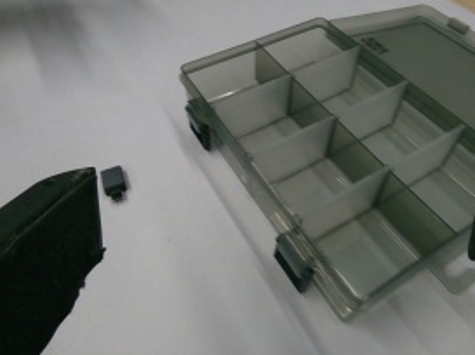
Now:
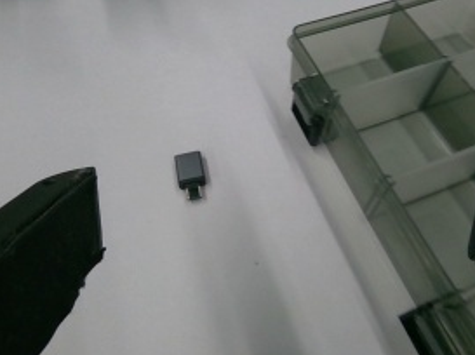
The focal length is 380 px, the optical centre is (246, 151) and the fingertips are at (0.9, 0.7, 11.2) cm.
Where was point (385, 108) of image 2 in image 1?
[260, 117]
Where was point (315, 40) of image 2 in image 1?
[199, 75]
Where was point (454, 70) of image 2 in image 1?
[297, 82]
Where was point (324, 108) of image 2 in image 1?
[206, 118]
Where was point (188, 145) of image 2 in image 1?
[111, 163]
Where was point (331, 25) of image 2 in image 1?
[209, 62]
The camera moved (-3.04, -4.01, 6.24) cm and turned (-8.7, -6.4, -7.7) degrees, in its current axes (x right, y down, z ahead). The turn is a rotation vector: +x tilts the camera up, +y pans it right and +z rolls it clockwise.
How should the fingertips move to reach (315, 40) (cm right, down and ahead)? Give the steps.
Match in image 1: (199, 75)
Lens distortion: small
With the camera's turn undone = (199, 75) rotated by (8.7, 6.4, 7.7) degrees = (255, 10)
Shift in x = 255 - 315 = -60 px
Pixels from centre = 255 - 246 = 9 px
Depth = (focal length * move right - pixels from centre * move ahead) / shift = (380 * (-3.04) - 9 * 6.24) / (-60) = (-1155.2 - 56.16) / (-60) = -1211.36 / (-60) = 20.2 cm
Right of the camera = (x - centre x) * depth / focal length = (315 - 246) * 20.2 / 380 = 3.7 cm
Down from the camera = (y - centre y) * depth / focal length = (40 - 151) * 20.2 / 380 = -5.9 cm
From the fingertips = (right, down, depth) - fingertips = (3.7, -5.9, 20.2) - (0.9, 0.7, 11.2) = (2.8, -6.6, 9.0) cm
Between the fingers? no
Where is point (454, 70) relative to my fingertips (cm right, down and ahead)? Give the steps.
Match in image 1: (297, 82)
Lens distortion: small
With the camera's turn undone = (297, 82) rotated by (8.7, 6.4, 7.7) degrees = (357, 29)
Shift in x = 357 - 454 = -97 px
Pixels from centre = 357 - 246 = 111 px
Depth = (focal length * move right - pixels from centre * move ahead) / shift = (380 * (-3.04) - 111 * 6.24) / (-97) = (-1155.2 - 692.64) / (-97) = -1847.84 / (-97) = 19.0 cm
Right of the camera = (x - centre x) * depth / focal length = (454 - 246) * 19.0 / 380 = 10.4 cm
Down from the camera = (y - centre y) * depth / focal length = (70 - 151) * 19.0 / 380 = -4.0 cm
From the fingertips = (right, down, depth) - fingertips = (10.4, -4.0, 19.0) - (0.9, 0.7, 11.2) = (9.5, -4.7, 7.8) cm
Between the fingers? no
